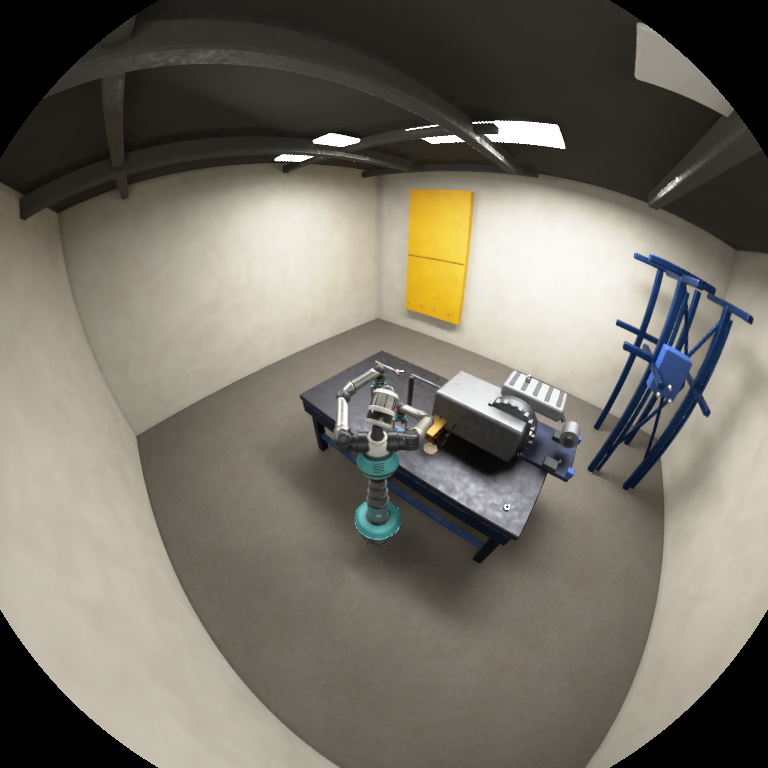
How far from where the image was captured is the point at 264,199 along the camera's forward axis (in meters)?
3.03

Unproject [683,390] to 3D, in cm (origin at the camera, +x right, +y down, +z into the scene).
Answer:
(463.5, 10.1, 226.7)

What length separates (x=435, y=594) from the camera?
1650mm

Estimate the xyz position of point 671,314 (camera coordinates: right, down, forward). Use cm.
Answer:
(255.8, -61.8, 133.3)

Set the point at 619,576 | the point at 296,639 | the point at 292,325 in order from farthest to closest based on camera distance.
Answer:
the point at 292,325
the point at 619,576
the point at 296,639

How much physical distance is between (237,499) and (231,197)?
12.551ft

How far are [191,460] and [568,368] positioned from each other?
564.9cm

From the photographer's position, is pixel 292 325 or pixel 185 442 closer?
pixel 185 442

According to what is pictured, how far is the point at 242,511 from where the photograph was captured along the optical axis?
219.0 centimetres

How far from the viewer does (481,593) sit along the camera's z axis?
1.62 m

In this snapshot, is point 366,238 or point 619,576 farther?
point 366,238

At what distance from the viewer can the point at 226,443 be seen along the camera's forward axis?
2.90 metres

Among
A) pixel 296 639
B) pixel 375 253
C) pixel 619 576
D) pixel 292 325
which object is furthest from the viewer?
pixel 375 253

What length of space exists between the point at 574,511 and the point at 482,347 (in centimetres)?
329.7

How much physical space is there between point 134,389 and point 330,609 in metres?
3.68

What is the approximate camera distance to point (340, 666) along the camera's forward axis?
1136mm

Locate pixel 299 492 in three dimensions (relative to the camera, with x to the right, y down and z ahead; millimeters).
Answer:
(-846, 1086, 2448)

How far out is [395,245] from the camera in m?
4.94

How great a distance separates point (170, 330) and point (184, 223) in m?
1.47

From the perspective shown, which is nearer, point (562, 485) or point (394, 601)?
point (394, 601)

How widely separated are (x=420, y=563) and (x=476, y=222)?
15.371ft

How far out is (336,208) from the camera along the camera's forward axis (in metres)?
4.03

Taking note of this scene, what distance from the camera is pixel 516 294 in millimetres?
3832
